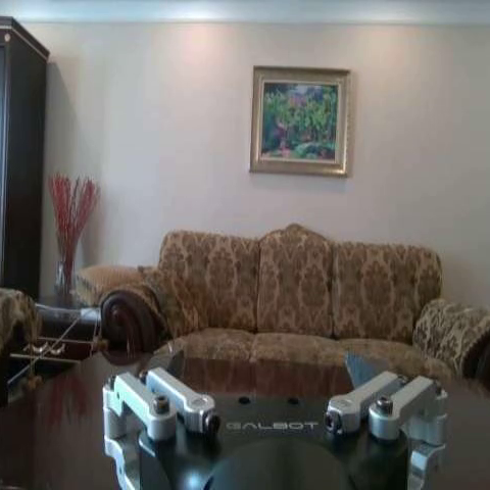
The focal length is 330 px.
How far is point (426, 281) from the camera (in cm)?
234.1
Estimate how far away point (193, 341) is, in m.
1.91
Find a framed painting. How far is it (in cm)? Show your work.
Position in the image: (300, 104)
Endpoints: (253, 119), (350, 123)
Apparent size = √((350 - 253)² + (123 - 119)²) = 97 px
True size ≈ 79.8 cm
Depth = focal length · true size / apparent size = 330 · 79.8 / 97 = 271.5 cm
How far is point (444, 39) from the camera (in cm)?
270.8
